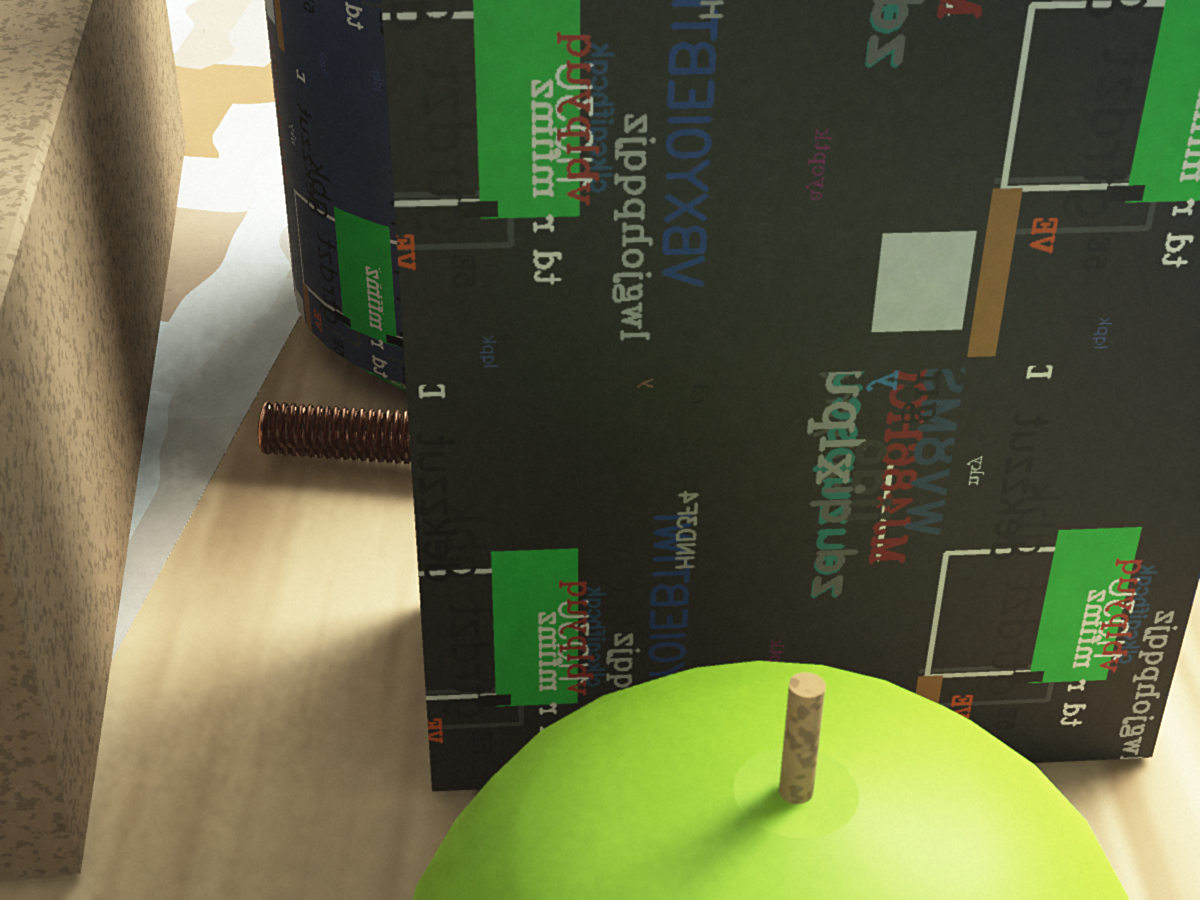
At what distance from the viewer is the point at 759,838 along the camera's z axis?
0.391ft

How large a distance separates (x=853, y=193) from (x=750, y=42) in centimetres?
1.8

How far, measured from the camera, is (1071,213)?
0.163 metres

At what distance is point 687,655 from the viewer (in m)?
0.190

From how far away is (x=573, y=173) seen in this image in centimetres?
15.6

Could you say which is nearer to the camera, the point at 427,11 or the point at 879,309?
the point at 427,11

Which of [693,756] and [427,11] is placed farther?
[427,11]

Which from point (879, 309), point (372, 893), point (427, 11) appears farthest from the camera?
point (372, 893)

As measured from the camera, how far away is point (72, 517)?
0.649 ft

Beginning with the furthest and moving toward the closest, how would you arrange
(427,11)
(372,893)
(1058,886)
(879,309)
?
(372,893) > (879,309) > (427,11) > (1058,886)

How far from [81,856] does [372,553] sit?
62 mm

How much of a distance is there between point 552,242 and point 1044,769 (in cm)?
9.2

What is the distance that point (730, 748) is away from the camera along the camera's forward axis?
0.127 meters

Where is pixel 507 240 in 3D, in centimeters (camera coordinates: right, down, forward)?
(-0.9, -1.9, 16.0)

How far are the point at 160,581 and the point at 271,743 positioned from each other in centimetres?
3.6

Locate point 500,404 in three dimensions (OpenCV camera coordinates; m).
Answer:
(-0.010, -0.004, 0.170)

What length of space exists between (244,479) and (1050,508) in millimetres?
121

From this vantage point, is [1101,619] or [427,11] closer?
[427,11]

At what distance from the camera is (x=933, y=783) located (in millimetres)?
125

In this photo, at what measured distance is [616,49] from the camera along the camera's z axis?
150mm

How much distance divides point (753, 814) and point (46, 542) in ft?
0.309

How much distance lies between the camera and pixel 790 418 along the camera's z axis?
0.174 meters

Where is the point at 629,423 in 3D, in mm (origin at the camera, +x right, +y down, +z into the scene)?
(3, -3, 172)
